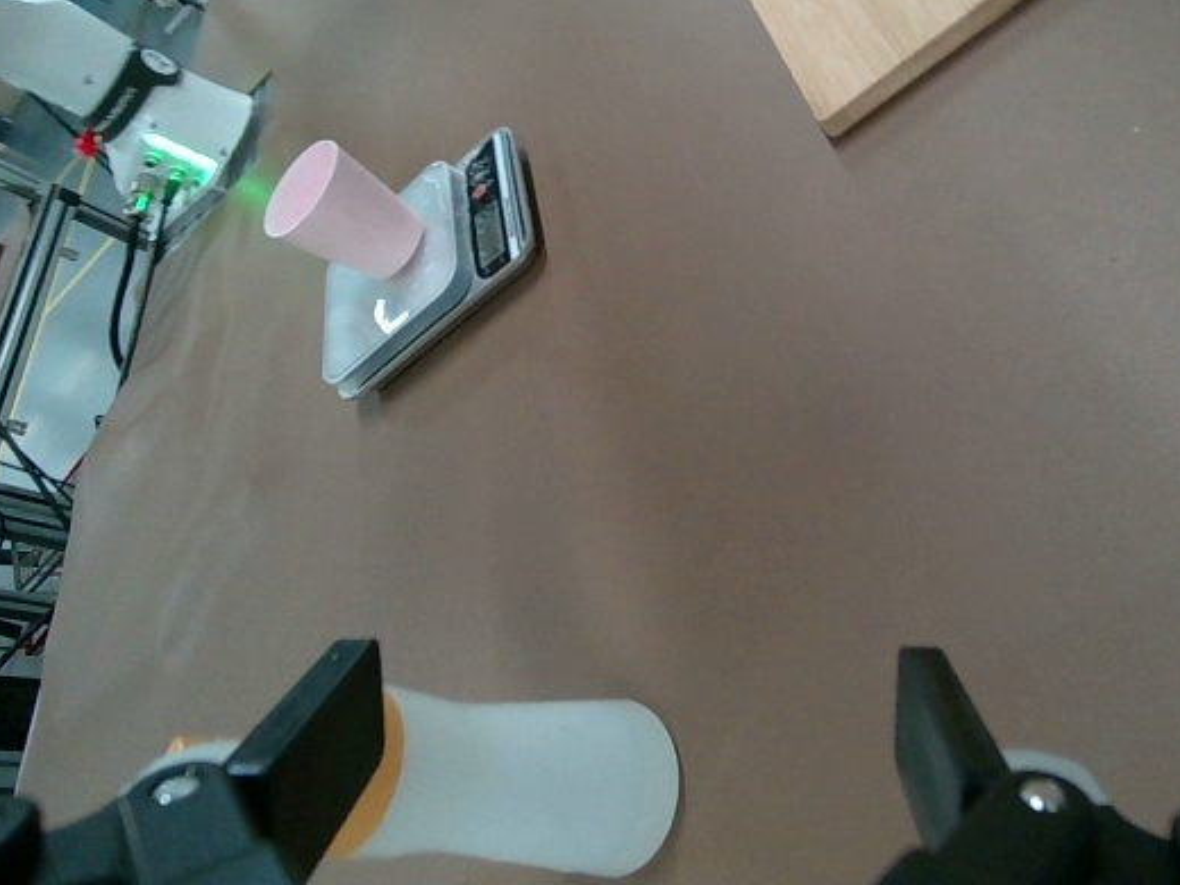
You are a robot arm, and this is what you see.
Q: The pink cup located at (332,209), length end to end, in metres? Number only.
A: 0.101
Q: For the pink cup located at (332,209), is its width over 0.04 m?
A: Yes
